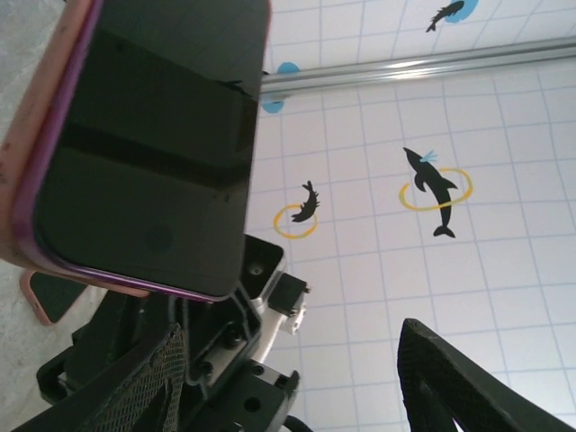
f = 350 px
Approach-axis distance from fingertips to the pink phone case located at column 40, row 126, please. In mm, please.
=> 7mm.
